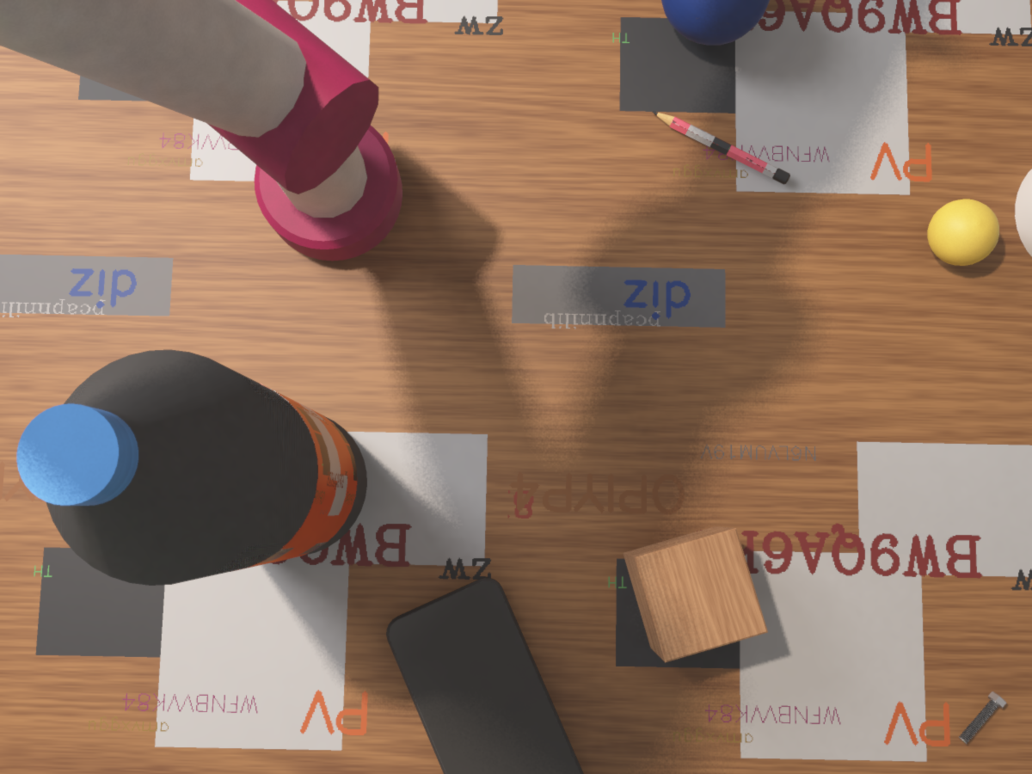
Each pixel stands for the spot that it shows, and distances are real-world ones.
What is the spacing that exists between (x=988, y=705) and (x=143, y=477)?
1.649 feet

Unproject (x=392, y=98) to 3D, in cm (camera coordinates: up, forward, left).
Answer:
(18.3, 63.3, 7.8)

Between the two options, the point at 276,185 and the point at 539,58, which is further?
the point at 539,58

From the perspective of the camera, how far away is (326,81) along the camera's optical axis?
1.444 ft

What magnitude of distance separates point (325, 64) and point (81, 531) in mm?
228

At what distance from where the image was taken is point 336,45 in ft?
2.09

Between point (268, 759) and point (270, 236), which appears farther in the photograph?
point (270, 236)

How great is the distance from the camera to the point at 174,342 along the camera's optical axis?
61.3cm

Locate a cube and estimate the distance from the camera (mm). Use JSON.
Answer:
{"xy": [695, 592], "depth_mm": 539}

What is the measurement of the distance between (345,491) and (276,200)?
184 mm

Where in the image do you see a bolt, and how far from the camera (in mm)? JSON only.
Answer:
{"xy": [982, 716], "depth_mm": 582}

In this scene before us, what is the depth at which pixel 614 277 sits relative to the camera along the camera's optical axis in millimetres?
620

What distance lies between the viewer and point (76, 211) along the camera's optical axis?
0.62 m

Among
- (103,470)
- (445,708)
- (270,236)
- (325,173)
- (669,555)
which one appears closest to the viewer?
(103,470)

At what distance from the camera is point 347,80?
0.44 meters

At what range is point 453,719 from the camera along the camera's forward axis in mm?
579

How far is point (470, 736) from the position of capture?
1.895 ft

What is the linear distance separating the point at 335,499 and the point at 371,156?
0.700 ft

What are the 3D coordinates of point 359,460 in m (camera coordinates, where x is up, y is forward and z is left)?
(-0.043, 0.582, 0.092)
